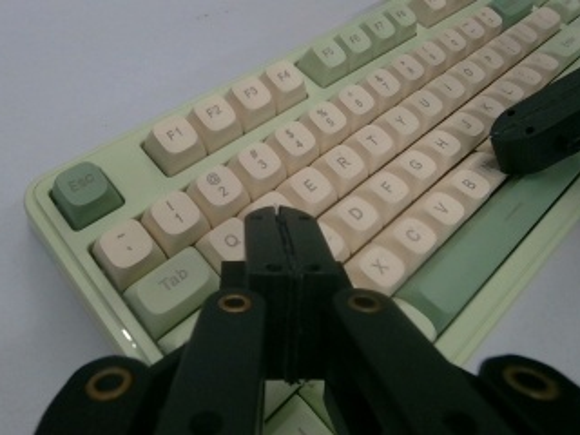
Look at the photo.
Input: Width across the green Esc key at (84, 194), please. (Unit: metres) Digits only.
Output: 0.018
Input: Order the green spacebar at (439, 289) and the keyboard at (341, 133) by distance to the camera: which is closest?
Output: green spacebar
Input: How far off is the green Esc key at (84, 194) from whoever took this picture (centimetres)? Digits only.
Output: 13.0
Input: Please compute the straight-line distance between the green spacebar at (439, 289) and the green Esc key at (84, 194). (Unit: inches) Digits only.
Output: 4.8
